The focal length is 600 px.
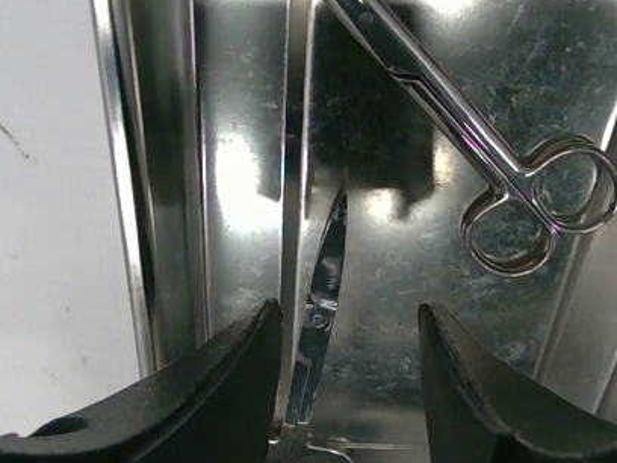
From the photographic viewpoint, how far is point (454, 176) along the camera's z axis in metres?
0.169

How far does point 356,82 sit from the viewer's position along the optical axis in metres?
0.158

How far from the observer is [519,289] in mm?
188

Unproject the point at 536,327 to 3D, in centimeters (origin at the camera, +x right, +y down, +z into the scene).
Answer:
(7.8, 3.3, 19.5)

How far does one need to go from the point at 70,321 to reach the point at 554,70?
172 millimetres

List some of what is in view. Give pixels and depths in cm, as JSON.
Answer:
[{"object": "steel tray", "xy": [141, 177], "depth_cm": 12.9}]

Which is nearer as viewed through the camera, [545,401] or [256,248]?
[545,401]

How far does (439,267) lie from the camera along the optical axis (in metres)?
0.185

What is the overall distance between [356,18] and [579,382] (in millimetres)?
151

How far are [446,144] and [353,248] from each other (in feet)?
0.143

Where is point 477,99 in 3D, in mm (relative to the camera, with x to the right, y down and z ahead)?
(46, -36, 158)

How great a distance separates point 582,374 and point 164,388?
16.8 cm

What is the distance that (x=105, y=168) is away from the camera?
0.179 metres

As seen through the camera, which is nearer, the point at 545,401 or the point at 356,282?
the point at 545,401

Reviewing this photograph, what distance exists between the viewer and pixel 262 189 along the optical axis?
176 mm

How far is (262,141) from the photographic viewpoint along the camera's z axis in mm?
169

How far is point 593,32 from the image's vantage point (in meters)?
0.147

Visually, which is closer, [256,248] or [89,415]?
[89,415]
